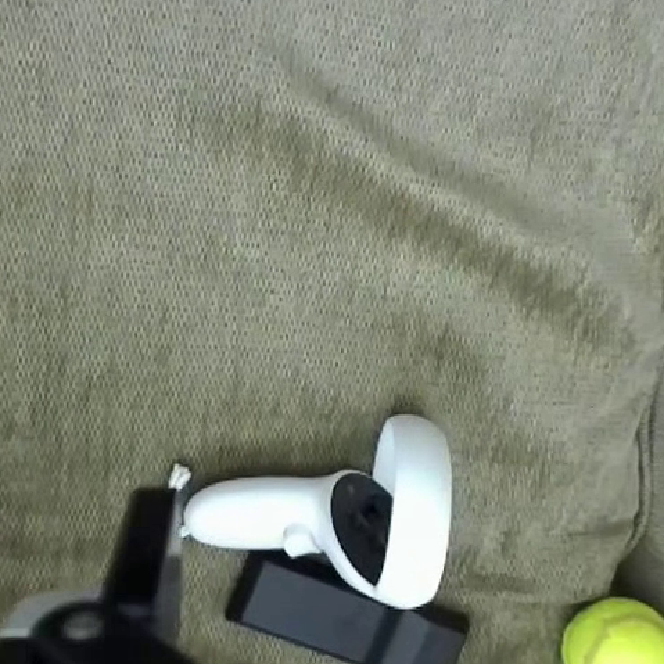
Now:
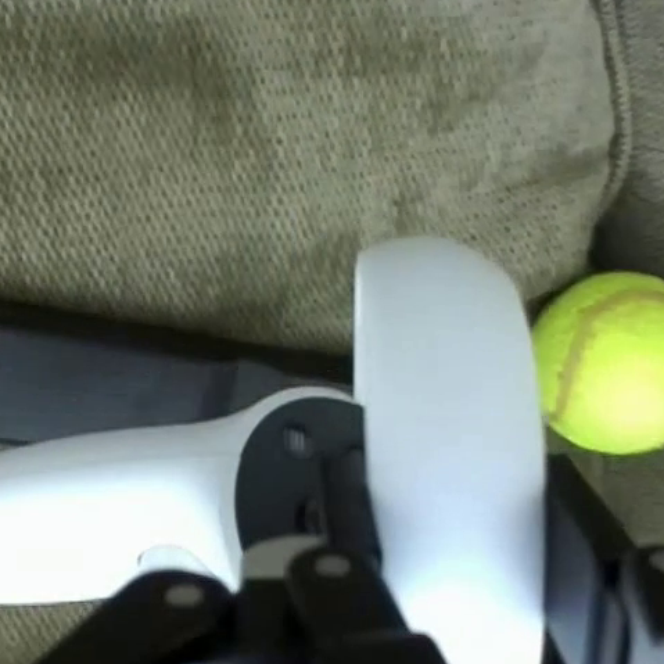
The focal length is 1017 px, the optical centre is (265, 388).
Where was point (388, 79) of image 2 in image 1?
[514, 467]
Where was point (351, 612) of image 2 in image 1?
on the gripper
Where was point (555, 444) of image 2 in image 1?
out of view
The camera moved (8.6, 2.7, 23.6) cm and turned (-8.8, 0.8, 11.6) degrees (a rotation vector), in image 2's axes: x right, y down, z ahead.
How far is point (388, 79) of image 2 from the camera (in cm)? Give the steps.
In image 1: (514, 467)
Lens distortion: small
Corrected for the turn = (514, 467) rotated by (8.8, -0.8, -11.6) degrees = (495, 261)
Shift in y = 261 - 79 = 182 px
Pixels from centre = 261 - 388 = -127 px
Depth = (focal length * move down - pixels from centre * move ahead) / shift = (1017 * 2.7 - (-127) * 23.6) / 182 = (2745.9 - (-2997.2)) / 182 = 5743.1 / 182 = 31.6 cm
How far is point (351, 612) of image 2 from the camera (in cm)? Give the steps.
In image 1: it moves with the camera, so can't triangulate
Depth by eye: about 11.7 cm
